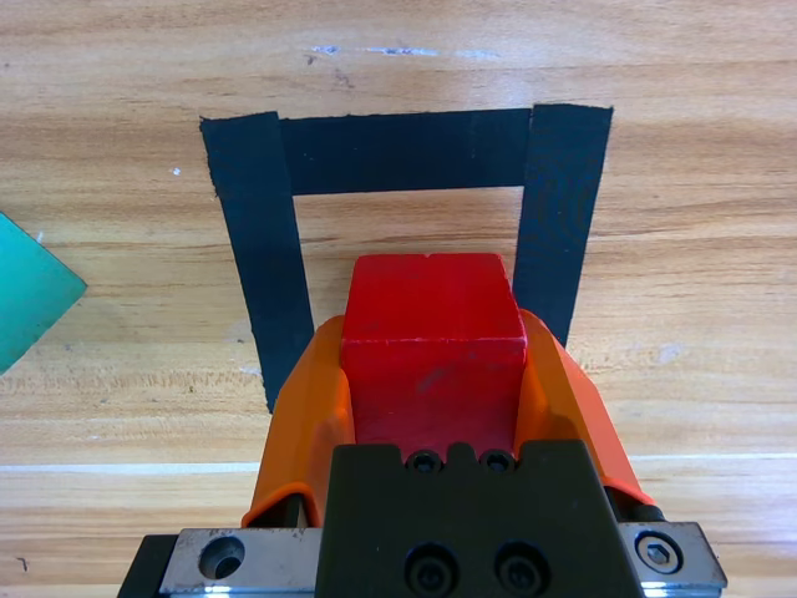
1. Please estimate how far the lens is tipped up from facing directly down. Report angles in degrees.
33
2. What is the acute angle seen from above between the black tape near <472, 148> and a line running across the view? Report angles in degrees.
3
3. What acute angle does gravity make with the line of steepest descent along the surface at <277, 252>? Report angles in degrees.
90
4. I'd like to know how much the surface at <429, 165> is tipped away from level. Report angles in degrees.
1
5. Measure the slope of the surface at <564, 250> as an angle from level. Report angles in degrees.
0
